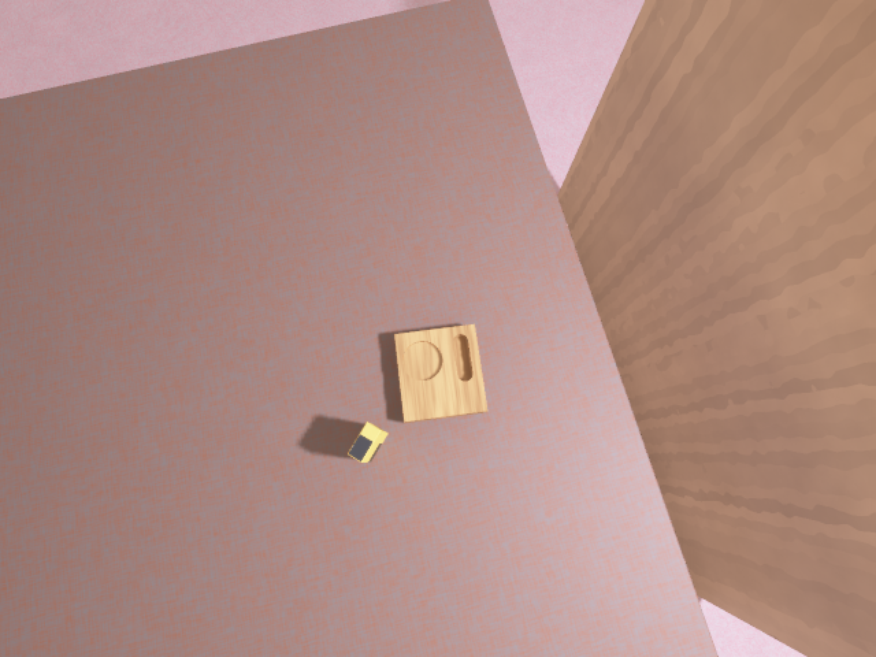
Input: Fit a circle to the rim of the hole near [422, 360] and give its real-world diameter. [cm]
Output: 4.8
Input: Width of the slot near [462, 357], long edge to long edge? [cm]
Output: 1.8
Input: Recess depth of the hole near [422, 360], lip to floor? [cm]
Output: 0.6
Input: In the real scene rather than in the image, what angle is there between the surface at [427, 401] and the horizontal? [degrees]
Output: 0
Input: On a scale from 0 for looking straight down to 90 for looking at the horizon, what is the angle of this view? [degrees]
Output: 14
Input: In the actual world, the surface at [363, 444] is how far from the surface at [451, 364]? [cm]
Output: 14.0
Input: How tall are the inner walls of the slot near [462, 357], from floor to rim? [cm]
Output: 1.3
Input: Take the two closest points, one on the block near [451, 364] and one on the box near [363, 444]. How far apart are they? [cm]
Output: 2.3
